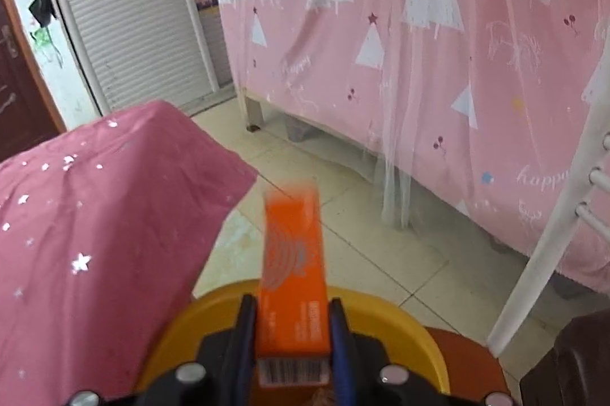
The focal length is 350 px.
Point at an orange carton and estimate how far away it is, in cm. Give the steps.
Position in the image: (293, 278)
Edges: (260, 286), (326, 286)
Apparent size = 326 - 260 = 66 px
Physical size: about 2.2 cm
Depth = focal length * physical size / apparent size = 350 * 2.2 / 66 = 11.7 cm
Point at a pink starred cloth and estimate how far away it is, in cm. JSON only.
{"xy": [30, 233], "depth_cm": 20.5}
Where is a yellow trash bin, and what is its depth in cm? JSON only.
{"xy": [404, 323], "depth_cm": 23.7}
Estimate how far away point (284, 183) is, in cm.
144.0
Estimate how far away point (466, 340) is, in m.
0.415
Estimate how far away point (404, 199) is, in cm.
105.1
